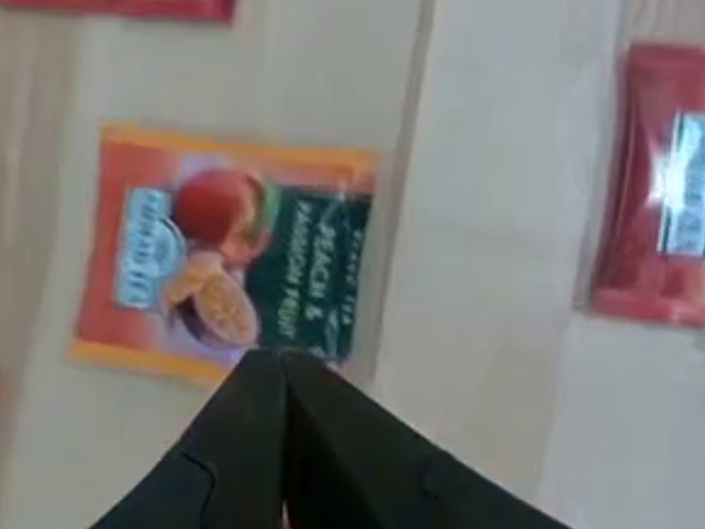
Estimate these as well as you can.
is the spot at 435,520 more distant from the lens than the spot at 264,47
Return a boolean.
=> False
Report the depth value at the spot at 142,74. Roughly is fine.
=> Roughly 0.21 m.
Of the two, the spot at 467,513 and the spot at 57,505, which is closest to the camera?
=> The spot at 467,513.
